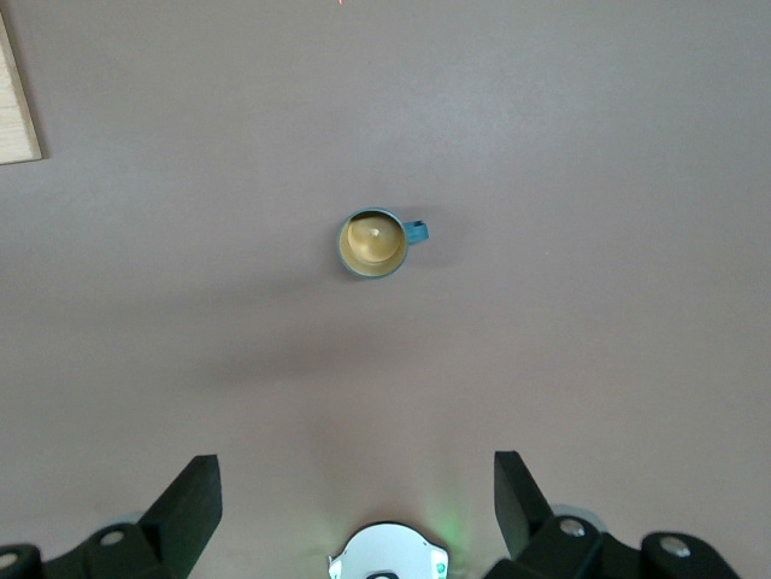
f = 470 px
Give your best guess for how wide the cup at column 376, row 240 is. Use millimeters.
Looks like 90 millimeters.

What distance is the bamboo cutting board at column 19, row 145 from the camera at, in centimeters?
It's about 59.7 centimeters away.

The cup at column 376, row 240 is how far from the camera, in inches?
24.2 inches from the camera.

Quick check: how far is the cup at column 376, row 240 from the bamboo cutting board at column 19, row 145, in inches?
That's roughly 18.8 inches.

